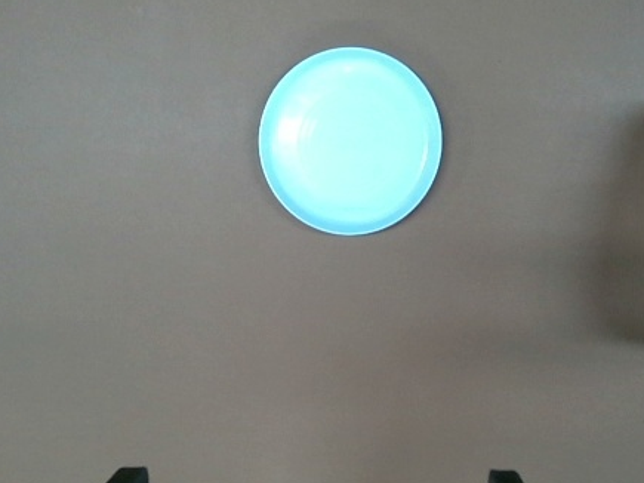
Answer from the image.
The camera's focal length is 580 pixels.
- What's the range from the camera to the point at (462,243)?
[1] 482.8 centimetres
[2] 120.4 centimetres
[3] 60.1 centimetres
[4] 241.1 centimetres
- [3] 60.1 centimetres
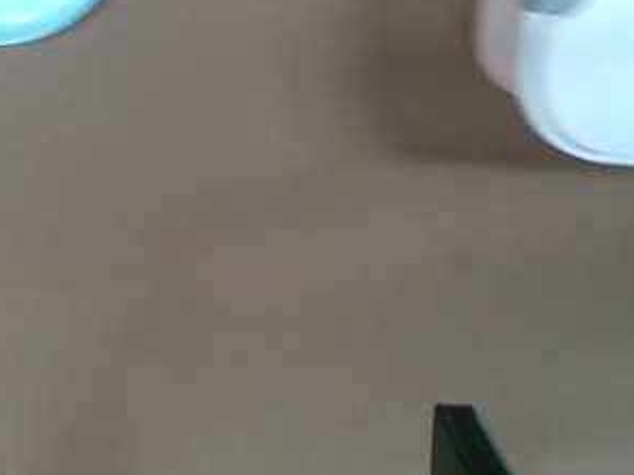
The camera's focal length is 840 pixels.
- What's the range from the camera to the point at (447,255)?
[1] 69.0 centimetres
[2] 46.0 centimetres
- [1] 69.0 centimetres
